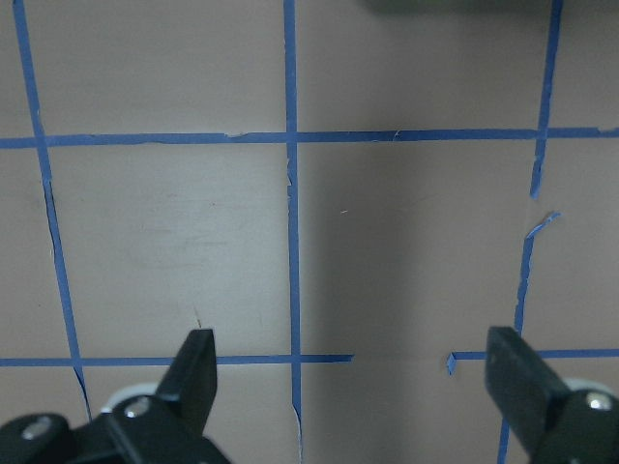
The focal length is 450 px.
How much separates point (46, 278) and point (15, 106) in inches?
6.71

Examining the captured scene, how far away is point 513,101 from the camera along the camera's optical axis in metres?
0.42

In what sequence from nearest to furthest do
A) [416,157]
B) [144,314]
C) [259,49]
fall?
[259,49] → [416,157] → [144,314]

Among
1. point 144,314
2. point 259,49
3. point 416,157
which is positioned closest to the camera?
point 259,49

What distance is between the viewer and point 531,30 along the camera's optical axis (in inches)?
15.95

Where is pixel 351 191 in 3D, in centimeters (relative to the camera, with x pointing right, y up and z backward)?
(3.3, 3.8, -44.2)

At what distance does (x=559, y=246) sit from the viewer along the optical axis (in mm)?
460

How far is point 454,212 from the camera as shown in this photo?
44.9 centimetres

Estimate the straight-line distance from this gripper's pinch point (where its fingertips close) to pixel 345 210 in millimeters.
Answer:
295

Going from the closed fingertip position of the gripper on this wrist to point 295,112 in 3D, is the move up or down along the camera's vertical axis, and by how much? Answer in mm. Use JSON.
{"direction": "up", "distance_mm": 149}

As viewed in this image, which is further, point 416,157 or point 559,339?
point 559,339

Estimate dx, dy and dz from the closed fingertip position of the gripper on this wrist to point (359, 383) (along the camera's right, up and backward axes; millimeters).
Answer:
(35, -130, -341)

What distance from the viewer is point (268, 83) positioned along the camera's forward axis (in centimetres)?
41.4

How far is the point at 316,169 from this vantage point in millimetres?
436

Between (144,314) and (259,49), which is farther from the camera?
(144,314)

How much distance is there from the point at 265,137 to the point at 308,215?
0.280ft

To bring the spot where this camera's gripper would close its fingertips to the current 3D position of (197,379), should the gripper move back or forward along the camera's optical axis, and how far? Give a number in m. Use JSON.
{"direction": "back", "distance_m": 0.036}

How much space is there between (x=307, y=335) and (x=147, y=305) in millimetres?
170

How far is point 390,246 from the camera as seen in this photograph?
18.03 inches

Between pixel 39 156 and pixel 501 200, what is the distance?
449mm

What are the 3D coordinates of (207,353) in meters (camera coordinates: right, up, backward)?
(-0.033, -0.036, -0.134)

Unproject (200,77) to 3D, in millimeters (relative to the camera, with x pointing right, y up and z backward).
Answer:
(-107, 140, -412)

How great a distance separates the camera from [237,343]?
0.48 metres

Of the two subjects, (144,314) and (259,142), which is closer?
(259,142)

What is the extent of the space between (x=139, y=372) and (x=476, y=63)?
1.525 ft

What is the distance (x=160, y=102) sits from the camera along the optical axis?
418mm

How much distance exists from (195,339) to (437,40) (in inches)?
14.56
